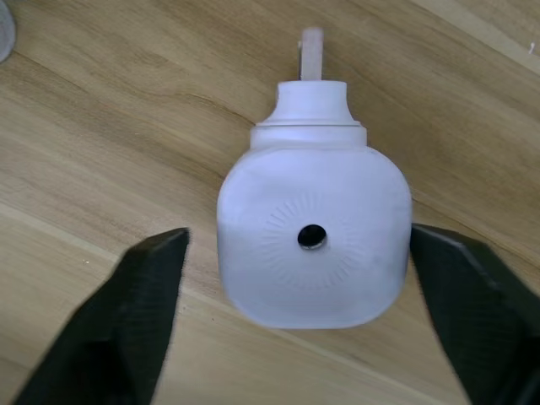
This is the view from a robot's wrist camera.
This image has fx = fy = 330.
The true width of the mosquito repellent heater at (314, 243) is 0.048 meters.
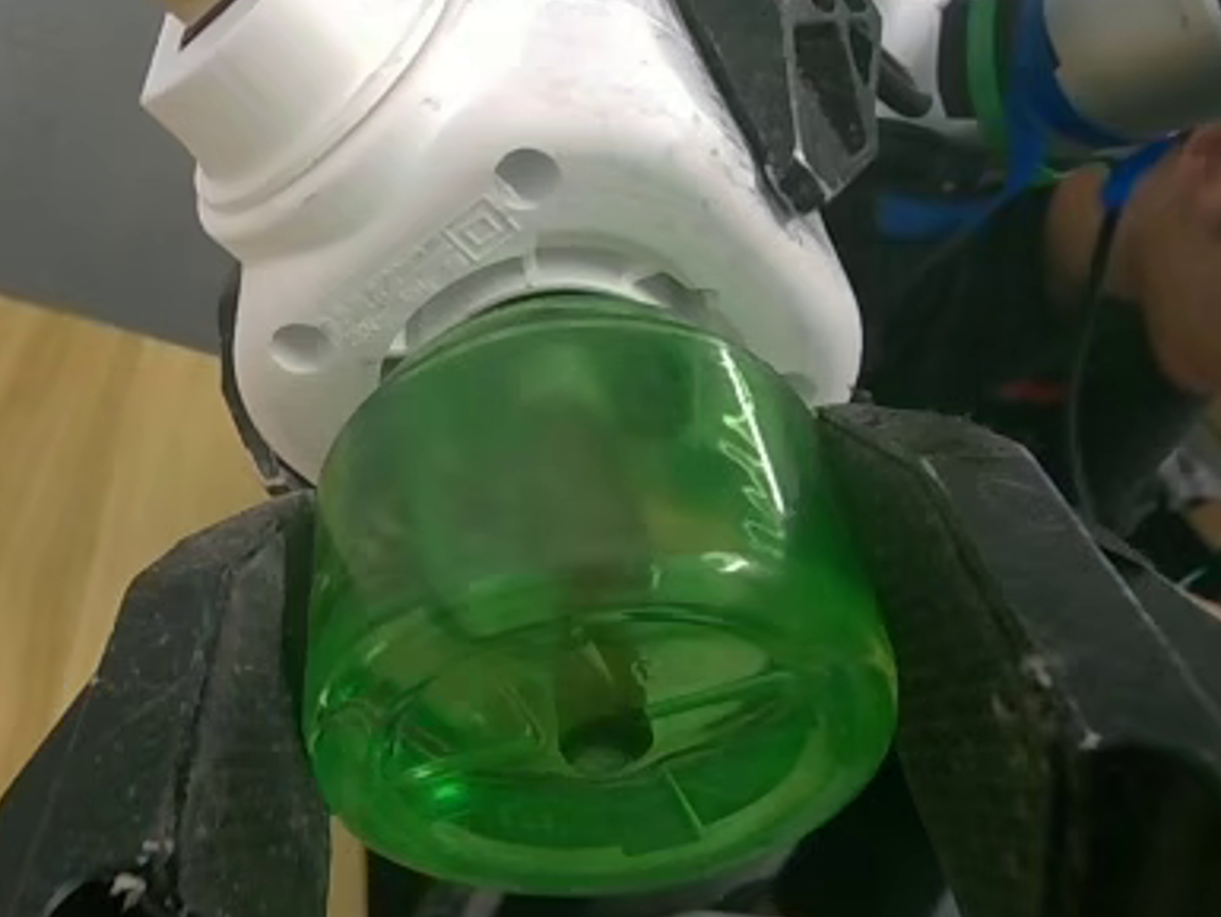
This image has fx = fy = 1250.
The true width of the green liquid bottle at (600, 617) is 0.039 meters.
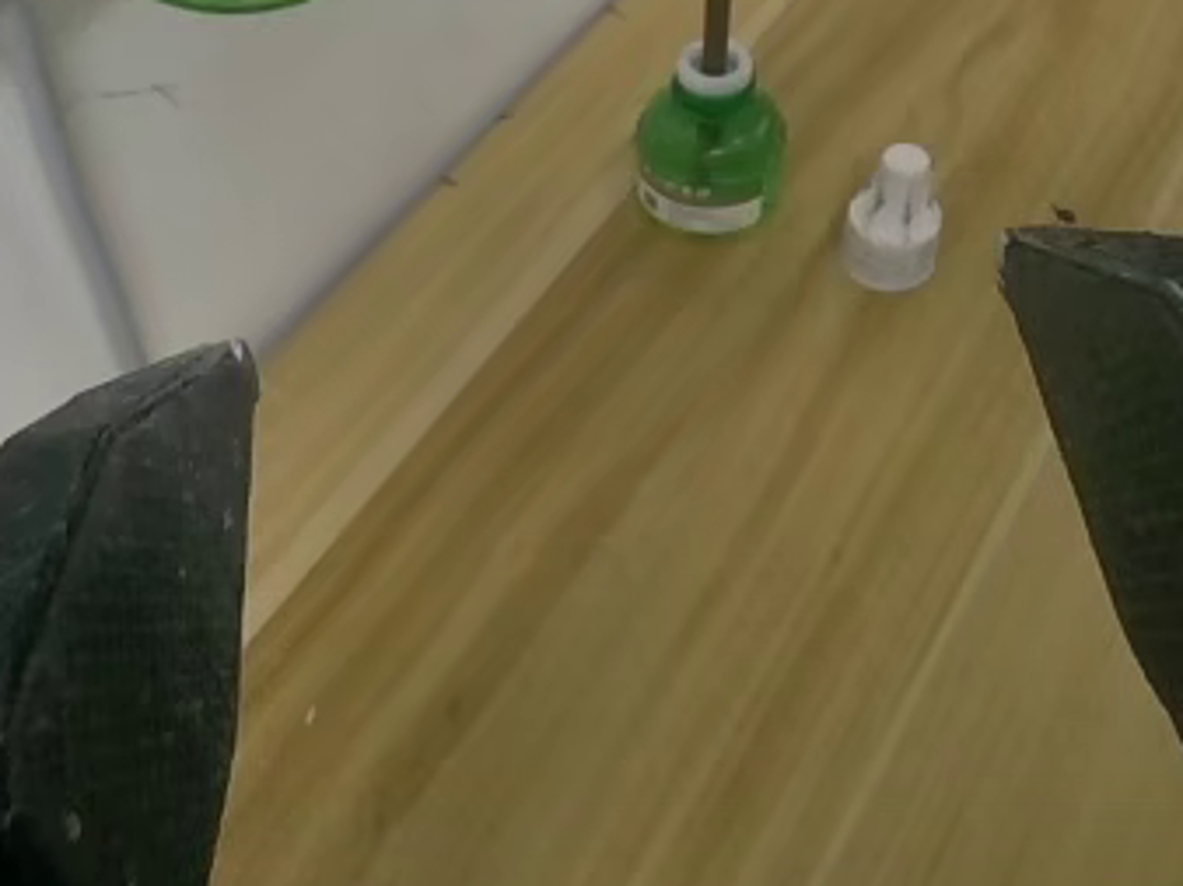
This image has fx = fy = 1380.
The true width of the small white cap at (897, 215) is 0.029 meters.
